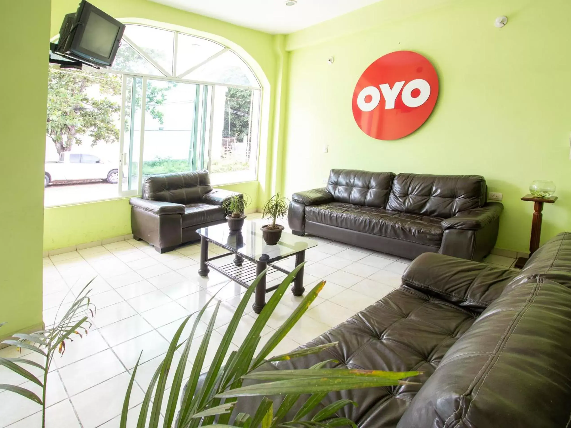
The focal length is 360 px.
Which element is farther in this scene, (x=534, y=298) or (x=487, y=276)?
(x=487, y=276)

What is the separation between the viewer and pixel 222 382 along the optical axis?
680 mm

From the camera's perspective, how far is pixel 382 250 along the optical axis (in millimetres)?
4161

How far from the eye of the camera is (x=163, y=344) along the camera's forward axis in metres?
2.34

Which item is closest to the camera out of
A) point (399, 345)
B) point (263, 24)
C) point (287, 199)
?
point (399, 345)

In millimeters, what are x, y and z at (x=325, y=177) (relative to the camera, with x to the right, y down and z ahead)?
(648, -582, 5752)

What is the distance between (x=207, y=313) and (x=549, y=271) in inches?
83.2

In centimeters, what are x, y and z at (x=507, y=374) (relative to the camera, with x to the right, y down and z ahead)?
(47, 34, 76)

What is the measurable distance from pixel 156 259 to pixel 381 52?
13.0 feet

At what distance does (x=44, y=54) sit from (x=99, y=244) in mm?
2711

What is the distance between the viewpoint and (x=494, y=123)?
4093 mm

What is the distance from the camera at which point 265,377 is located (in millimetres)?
566

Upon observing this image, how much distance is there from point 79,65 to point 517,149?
14.9 feet

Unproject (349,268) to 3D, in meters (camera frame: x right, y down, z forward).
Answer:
(0.69, 0.58, 3.83)

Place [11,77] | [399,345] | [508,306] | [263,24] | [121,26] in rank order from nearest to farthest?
[508,306] → [399,345] → [11,77] → [121,26] → [263,24]

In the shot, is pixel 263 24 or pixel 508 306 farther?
pixel 263 24

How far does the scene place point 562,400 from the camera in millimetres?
710

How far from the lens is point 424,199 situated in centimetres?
438

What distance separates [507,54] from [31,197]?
4.68m

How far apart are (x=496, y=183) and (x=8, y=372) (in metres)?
4.75

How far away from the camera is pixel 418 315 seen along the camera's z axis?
1.91 metres

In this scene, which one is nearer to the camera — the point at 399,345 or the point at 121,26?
the point at 399,345

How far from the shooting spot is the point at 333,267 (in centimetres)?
383
